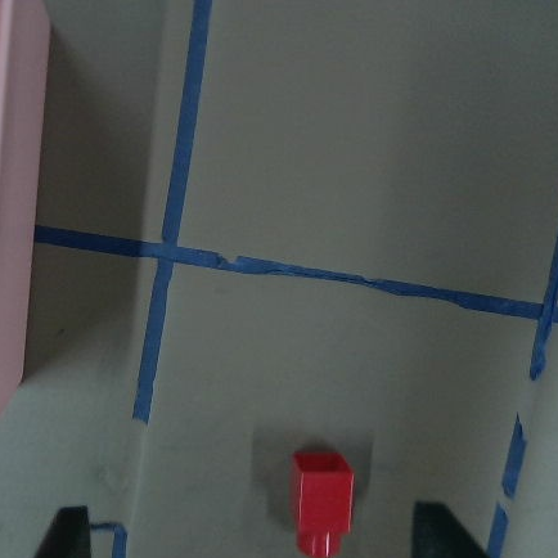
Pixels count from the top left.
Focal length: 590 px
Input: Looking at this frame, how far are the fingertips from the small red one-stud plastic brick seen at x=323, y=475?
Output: 0.195 m in a straight line.
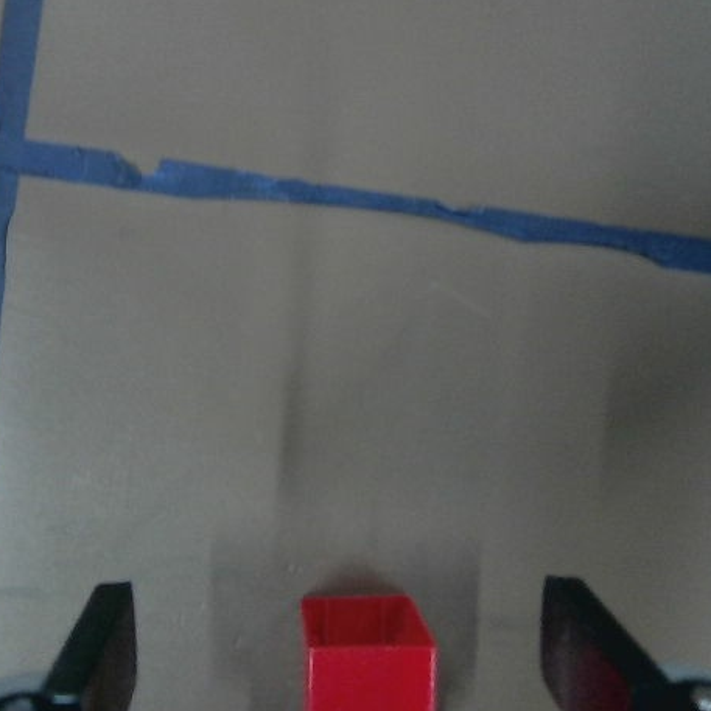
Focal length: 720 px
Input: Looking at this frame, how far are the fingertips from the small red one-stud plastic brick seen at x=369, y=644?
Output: 0.024 m in a straight line.
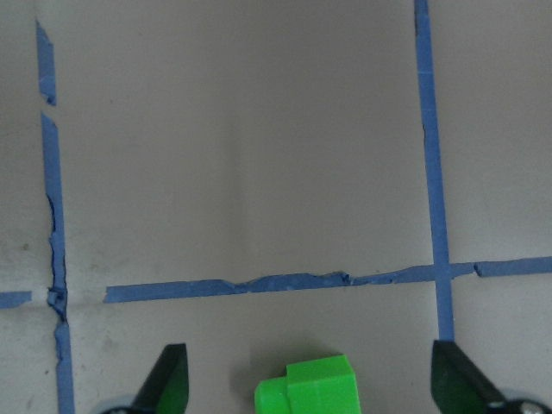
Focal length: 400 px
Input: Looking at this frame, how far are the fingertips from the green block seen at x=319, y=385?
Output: 0.072 m in a straight line.
